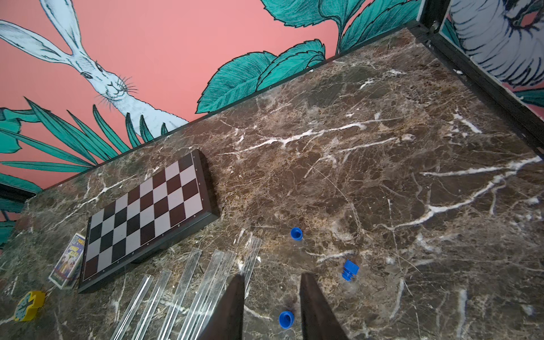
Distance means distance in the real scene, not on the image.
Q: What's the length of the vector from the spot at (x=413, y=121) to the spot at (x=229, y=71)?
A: Roughly 36.9 cm in a straight line.
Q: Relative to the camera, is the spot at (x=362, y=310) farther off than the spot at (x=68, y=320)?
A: no
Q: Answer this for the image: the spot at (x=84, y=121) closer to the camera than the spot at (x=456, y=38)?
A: no
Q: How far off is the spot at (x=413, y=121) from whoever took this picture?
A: Close to 29.2 cm.
